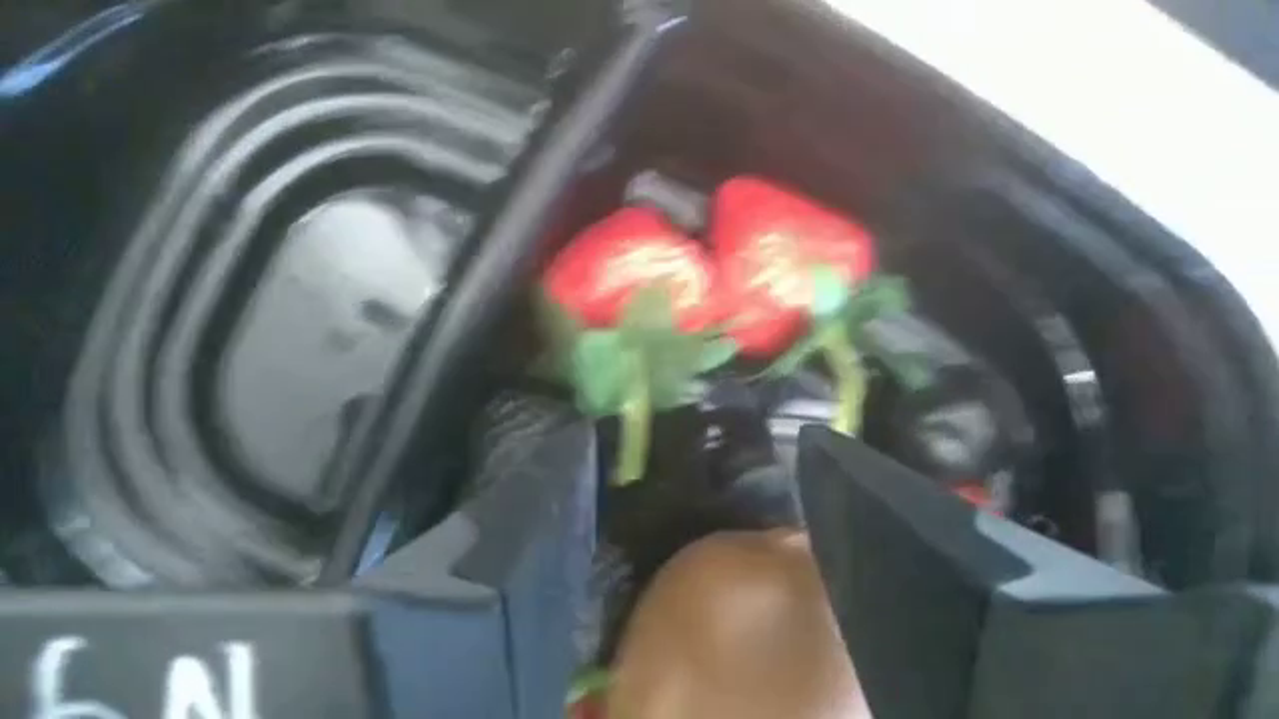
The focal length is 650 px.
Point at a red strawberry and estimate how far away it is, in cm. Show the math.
Location: (780, 238)
Opposite edges: (716, 193), (814, 301)
Apparent size = √((814 − 716)² + (301 − 193)²) = 146 px
Real size ≈ 2.6 cm
Depth = focal length × real size / apparent size = 650 × 2.6 / 146 = 11.6 cm
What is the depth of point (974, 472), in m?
0.120
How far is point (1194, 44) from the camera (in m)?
0.150
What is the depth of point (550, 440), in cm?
9.6
